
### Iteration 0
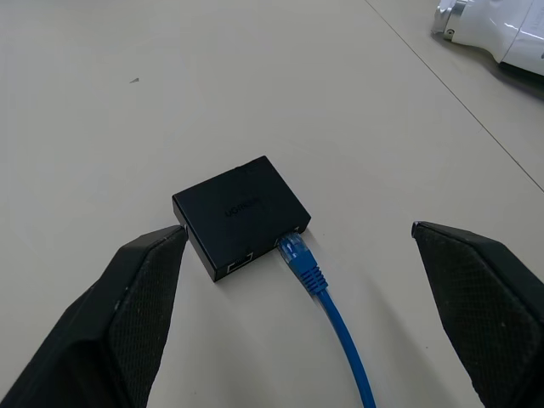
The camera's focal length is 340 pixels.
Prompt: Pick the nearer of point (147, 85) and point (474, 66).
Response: Point (147, 85).

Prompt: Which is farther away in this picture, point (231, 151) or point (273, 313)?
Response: Point (231, 151).

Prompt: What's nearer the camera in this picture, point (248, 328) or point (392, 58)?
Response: Point (248, 328).


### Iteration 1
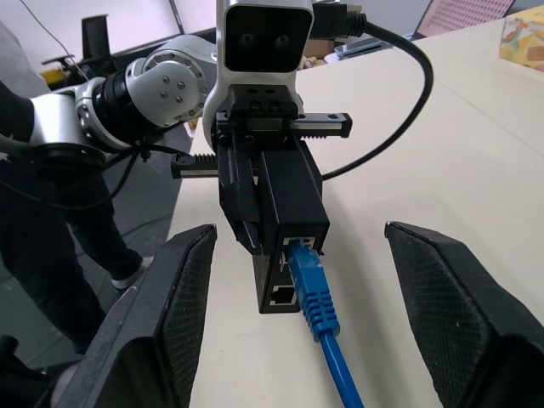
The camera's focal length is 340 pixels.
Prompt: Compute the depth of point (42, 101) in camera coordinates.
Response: 0.275 metres.

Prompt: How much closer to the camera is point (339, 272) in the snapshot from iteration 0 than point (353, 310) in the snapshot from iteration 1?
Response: 0.067 metres.

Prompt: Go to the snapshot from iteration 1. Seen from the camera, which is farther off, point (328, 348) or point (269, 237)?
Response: Point (269, 237).

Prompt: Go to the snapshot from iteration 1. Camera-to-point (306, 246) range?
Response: 0.127 metres.

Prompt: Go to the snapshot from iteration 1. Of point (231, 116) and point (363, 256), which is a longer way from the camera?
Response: Point (363, 256).

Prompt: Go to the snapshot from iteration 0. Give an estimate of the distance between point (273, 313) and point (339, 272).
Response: 0.041 metres.

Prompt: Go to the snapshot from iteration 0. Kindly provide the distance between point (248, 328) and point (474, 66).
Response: 0.292 metres.

